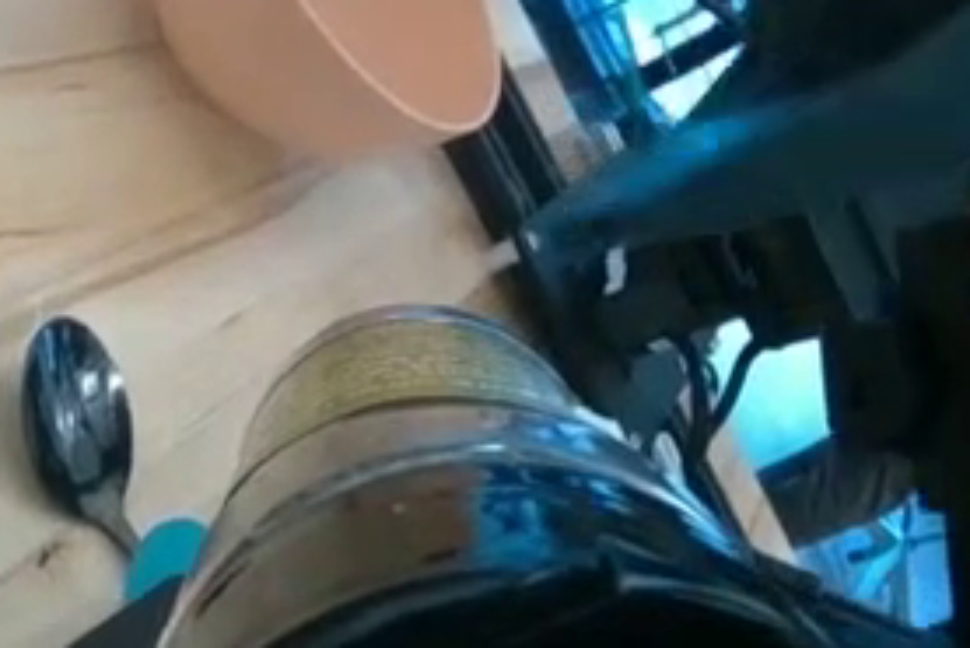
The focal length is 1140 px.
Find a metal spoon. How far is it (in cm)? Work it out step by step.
Location: (71, 380)
Edges: (71, 319), (82, 515)
Size in the image = √((82 - 71)² + (515 - 319)²) = 196 px
True size ≈ 5.1 cm
Distance = focal length · true size / size in the image = 1140 · 5.1 / 196 = 29.7 cm
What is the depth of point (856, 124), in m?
0.122
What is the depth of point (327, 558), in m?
0.071
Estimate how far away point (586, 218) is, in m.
0.119
